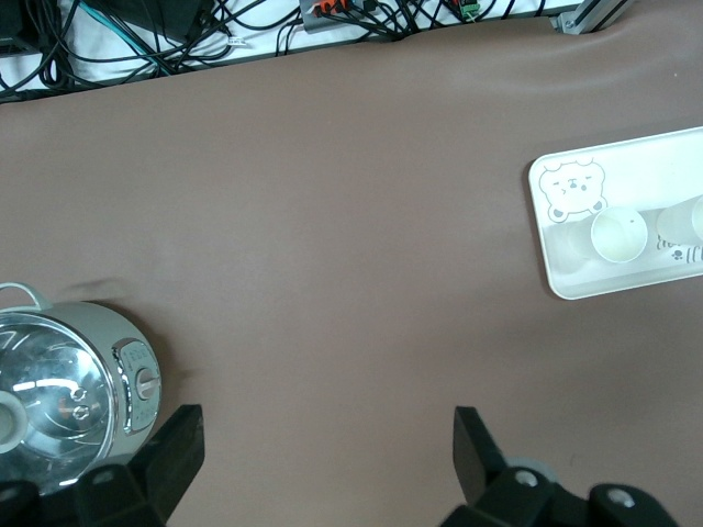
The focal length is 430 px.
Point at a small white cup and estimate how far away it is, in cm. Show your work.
Location: (613, 235)
Endpoints: (607, 209), (607, 260)
Span in pixels = 260 - 209 = 51 px
Actual span: about 7.0 cm
Distance from the camera = focal length * actual span / span in pixels = 430 * 7.0 / 51 = 59.0 cm
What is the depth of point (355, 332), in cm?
64.0
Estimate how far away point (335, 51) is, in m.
0.649
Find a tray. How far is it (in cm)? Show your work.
Location: (648, 175)
Endpoints: (613, 142), (639, 285)
Span in pixels = sqrt((639 - 613)^2 + (285 - 142)^2) = 145 px
Actual span: about 22.2 cm
Distance from the camera = focal length * actual span / span in pixels = 430 * 22.2 / 145 = 65.8 cm
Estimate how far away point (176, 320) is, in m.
0.637
